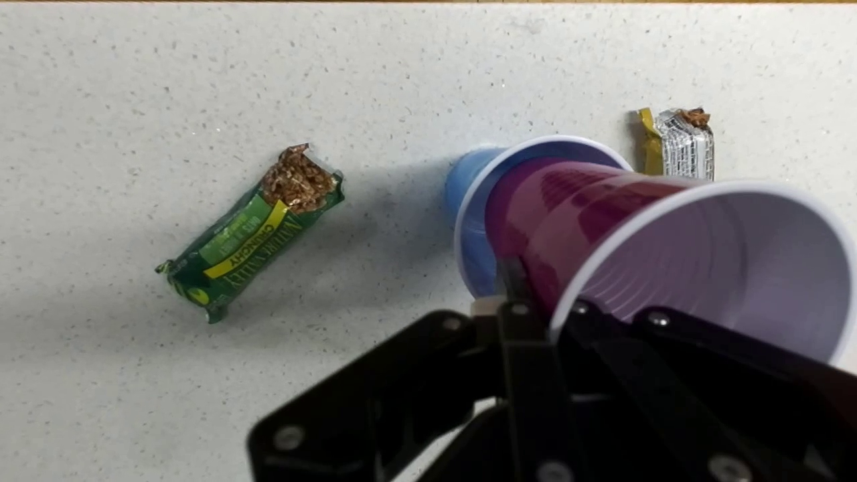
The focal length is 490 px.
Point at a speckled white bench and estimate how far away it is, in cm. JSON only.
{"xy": [120, 395], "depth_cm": 33.7}
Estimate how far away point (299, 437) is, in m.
0.087
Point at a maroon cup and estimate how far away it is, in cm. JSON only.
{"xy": [568, 215], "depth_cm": 14.7}
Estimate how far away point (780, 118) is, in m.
0.351
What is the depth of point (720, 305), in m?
0.175
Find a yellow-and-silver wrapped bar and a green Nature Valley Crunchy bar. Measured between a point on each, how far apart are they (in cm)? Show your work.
Yellow-and-silver wrapped bar: at (687, 144), depth ≈ 32.1 cm
Green Nature Valley Crunchy bar: at (244, 244), depth ≈ 29.6 cm
Difference in the image plane ≈ 28.7 cm
Depth difference = 32.1 - 29.6 = 2.5 cm
Distance = √(difference in the image plane² + depth difference²) = √(28.7² + 2.5²) = 28.8 cm
